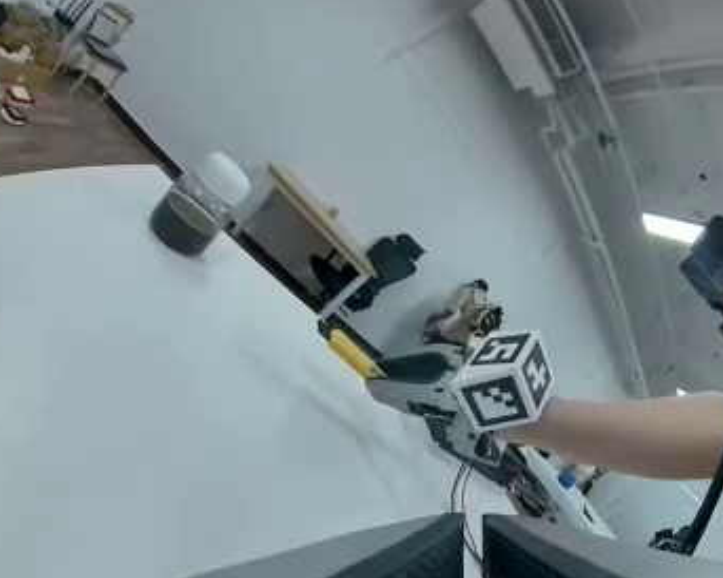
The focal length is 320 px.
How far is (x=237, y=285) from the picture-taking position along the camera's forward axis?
430mm

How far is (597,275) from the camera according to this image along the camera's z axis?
332.1cm

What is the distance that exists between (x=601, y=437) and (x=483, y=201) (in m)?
3.293

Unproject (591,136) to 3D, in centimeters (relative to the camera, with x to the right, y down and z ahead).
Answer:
(205.9, -163.0, 251.1)

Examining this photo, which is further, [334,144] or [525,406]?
[334,144]

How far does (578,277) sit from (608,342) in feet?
4.997

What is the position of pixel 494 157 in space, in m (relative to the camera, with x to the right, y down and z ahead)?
(1.259, -1.405, 3.053)

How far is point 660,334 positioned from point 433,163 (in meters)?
4.249

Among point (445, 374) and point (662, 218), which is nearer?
point (445, 374)

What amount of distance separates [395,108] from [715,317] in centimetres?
447.2

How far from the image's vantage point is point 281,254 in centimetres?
311.5

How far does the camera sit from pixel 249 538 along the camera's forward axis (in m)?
0.158

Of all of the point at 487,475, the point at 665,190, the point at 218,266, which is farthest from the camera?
the point at 665,190

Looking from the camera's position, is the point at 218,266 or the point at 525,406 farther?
the point at 218,266

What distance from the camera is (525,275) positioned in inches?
136.34

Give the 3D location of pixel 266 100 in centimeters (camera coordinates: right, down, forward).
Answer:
(-86.5, -159.2, 273.6)

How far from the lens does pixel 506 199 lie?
318.7cm

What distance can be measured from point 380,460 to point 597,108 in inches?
140.10

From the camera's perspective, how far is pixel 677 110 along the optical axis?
1745 mm

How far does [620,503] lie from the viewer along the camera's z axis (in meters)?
3.093

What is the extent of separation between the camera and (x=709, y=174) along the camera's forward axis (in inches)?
68.91

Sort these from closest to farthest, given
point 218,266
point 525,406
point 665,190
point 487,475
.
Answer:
point 525,406 → point 218,266 → point 487,475 → point 665,190

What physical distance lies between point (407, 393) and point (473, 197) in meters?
3.205
